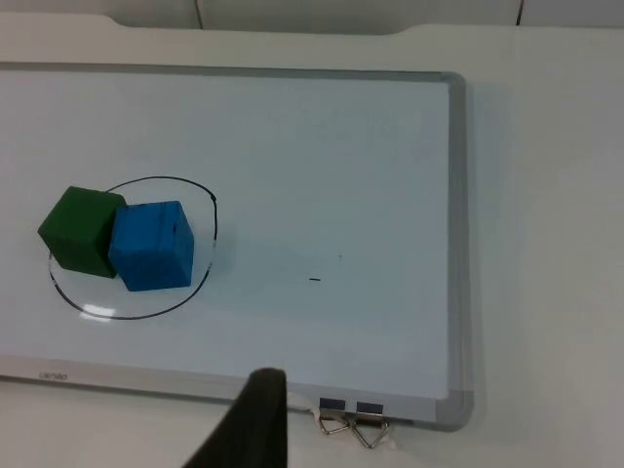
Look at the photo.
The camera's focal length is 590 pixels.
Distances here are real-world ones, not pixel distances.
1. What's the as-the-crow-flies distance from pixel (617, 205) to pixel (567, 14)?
Looks like 31.2cm.
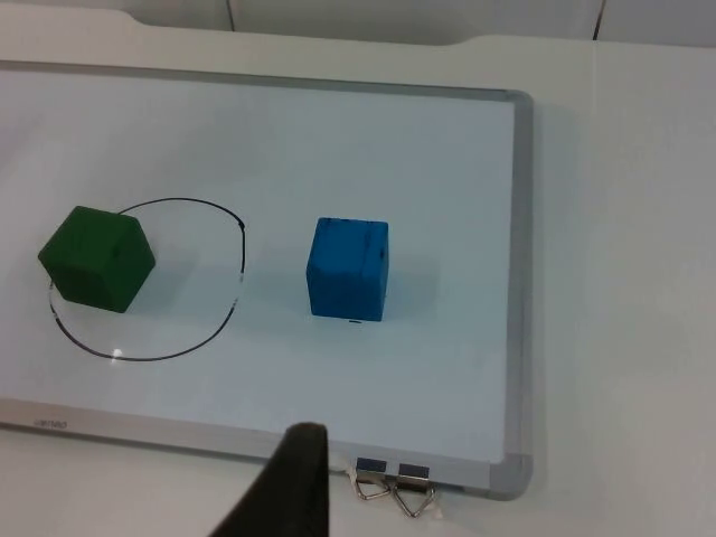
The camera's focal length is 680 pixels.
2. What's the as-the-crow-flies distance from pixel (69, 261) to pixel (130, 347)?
Looks like 6.9cm.
